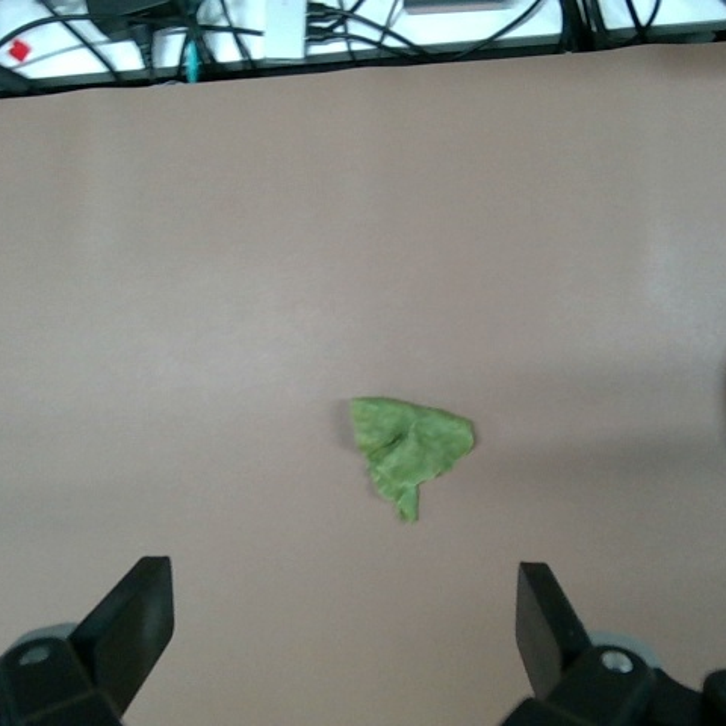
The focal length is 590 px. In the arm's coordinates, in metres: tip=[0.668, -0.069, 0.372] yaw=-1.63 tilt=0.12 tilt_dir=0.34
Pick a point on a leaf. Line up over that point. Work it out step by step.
Leaf: pixel (410, 442)
Going straight down, the gripper lands at: (392, 449)
Gap right in the image ≈ 0.016 m
Gap up in the image ≈ 0.006 m
Image right, in the arm's axes = (cos(yaw), sin(yaw)) = (cos(-1.63), sin(-1.63)) = (-0.059, -0.998)
Image up, in the arm's axes = (-sin(yaw), cos(yaw)) = (0.998, -0.059)
Move = gap right · image right + gap up · image up = 0.016 · (-0.059, -0.998) + 0.006 · (0.998, -0.059) = (0.005, -0.016) m
Target = tip + move = (0.668, -0.069) + (0.005, -0.016) = (0.673, -0.085) m
Length of the move = √(0.005² + (-0.016)²) = 0.017 m
Lined up to begin with (within 0.02 m)? 0.017 < 0.02, so yes
